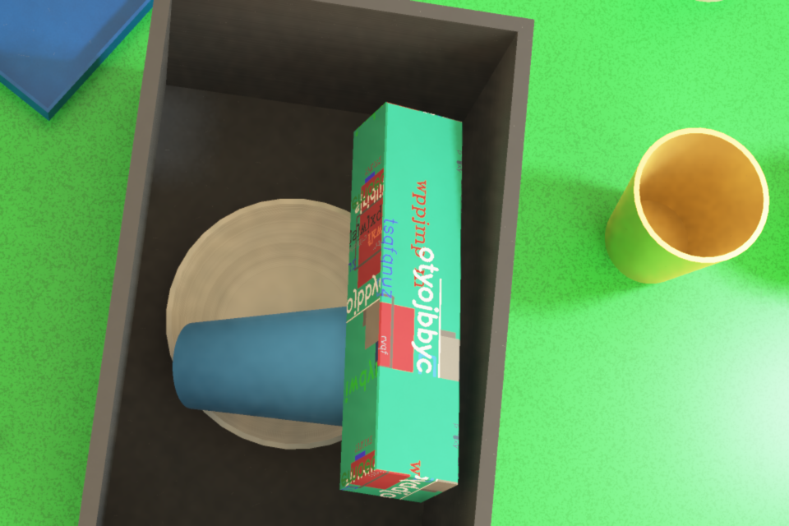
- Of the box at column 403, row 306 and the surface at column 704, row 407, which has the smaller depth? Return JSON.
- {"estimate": "box at column 403, row 306"}
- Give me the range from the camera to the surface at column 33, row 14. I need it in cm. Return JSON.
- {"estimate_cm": 106.9}
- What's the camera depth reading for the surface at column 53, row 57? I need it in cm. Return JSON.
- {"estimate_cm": 106.5}
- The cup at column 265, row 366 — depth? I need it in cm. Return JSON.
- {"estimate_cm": 93.9}
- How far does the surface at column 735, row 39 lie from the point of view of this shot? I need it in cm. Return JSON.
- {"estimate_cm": 113.9}
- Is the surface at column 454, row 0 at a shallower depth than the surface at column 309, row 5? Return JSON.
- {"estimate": false}
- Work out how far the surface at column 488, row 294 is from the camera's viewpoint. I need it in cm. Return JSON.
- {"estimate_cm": 91.5}
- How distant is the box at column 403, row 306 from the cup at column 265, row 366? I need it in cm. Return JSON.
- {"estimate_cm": 9.4}
